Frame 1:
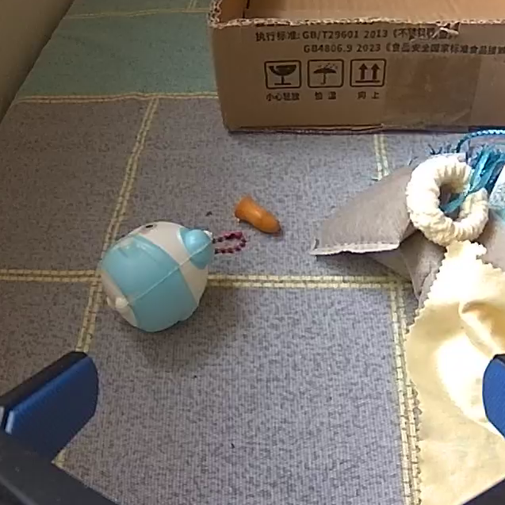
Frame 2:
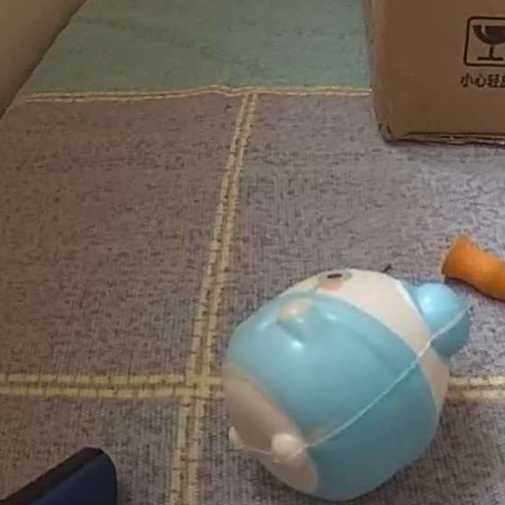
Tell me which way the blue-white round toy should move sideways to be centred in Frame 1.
right
